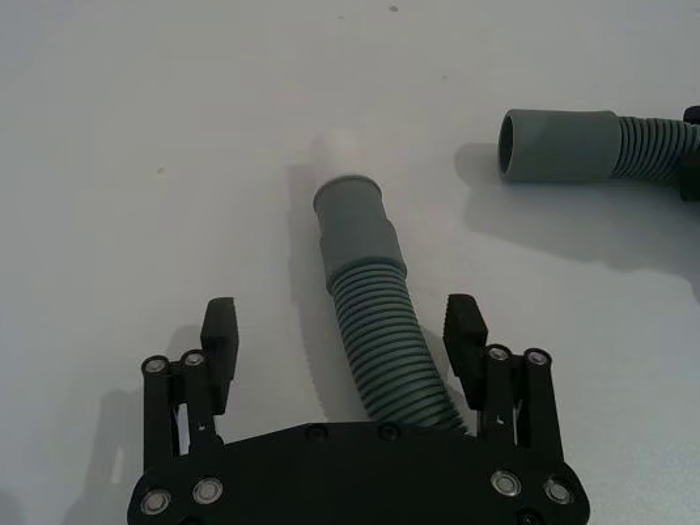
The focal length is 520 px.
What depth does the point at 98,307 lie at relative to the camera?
0.442 ft

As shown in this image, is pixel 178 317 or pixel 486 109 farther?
pixel 486 109

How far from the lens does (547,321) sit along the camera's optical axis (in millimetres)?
158

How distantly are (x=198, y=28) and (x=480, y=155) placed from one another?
0.416 ft

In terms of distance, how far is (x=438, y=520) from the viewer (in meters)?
0.089

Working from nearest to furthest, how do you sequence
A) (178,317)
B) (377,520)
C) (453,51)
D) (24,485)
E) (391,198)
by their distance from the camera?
(377,520) → (24,485) → (178,317) → (391,198) → (453,51)

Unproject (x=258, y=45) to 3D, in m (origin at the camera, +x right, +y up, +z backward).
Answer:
(-0.038, 0.089, -0.208)

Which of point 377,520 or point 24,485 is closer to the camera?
point 377,520

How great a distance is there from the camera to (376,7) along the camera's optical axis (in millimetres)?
240

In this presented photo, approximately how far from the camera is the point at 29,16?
0.201m

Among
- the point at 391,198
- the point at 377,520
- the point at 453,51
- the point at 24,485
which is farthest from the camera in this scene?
the point at 453,51

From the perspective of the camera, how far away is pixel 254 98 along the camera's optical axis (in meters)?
0.190

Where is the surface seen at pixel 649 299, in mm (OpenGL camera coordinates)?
(96, -12, -170)

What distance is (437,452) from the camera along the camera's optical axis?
0.102 meters

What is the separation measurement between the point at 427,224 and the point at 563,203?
55 mm

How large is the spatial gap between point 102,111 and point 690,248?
0.212 m

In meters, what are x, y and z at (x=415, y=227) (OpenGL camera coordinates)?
(0.021, 0.012, -0.169)

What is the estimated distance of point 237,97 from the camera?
0.619ft

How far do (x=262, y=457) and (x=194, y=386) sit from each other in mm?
33

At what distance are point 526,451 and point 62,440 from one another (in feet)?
0.335

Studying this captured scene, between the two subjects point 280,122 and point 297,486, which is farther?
point 280,122

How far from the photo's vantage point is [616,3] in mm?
283

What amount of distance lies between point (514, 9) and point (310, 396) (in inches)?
8.91
